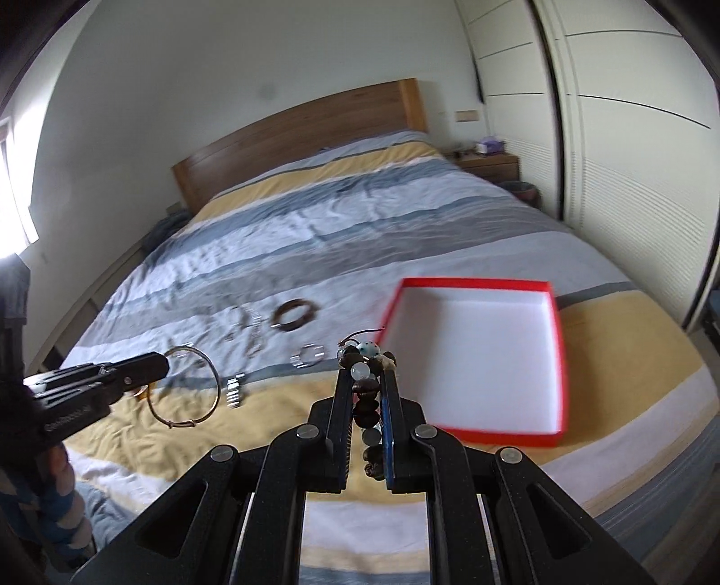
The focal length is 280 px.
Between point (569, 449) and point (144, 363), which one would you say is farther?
point (569, 449)

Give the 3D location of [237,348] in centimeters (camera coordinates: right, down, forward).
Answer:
(-21.4, 6.9, 42.3)

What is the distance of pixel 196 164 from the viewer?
61.94 inches

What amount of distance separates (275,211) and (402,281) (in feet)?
2.884

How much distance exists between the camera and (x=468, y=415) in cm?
24.9

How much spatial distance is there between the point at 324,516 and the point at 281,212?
105.0 cm

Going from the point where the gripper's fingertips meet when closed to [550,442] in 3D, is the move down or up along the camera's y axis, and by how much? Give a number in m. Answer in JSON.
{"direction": "down", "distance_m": 0.083}

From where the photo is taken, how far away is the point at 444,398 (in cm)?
27.2

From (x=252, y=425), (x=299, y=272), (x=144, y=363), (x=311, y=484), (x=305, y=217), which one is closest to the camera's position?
(x=311, y=484)

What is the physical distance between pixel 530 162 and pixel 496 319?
1514 millimetres

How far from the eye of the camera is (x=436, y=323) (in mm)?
356

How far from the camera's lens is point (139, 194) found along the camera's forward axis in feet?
5.278

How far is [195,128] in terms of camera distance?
1428 millimetres

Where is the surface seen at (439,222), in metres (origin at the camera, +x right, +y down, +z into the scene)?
(0.168, -0.192, 0.597)

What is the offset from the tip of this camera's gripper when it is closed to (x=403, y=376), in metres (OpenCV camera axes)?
(0.042, 0.043, 0.178)

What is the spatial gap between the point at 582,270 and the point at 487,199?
1.222ft

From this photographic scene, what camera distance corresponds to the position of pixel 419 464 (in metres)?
0.069

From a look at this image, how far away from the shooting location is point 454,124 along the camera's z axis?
1.592 metres

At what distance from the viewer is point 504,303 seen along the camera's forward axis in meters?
0.343

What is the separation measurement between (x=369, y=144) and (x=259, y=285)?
1252mm

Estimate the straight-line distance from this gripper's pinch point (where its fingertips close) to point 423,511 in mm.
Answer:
154

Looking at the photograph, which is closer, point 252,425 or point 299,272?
point 252,425

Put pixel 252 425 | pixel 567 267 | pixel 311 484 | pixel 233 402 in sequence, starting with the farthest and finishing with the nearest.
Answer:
pixel 567 267
pixel 233 402
pixel 252 425
pixel 311 484

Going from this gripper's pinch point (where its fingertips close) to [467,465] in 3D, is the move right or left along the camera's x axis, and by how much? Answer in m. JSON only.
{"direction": "right", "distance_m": 0.026}

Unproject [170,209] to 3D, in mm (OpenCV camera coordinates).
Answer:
(-1620, -799, 1774)

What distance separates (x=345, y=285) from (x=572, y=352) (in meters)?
0.361

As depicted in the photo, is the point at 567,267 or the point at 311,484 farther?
the point at 567,267
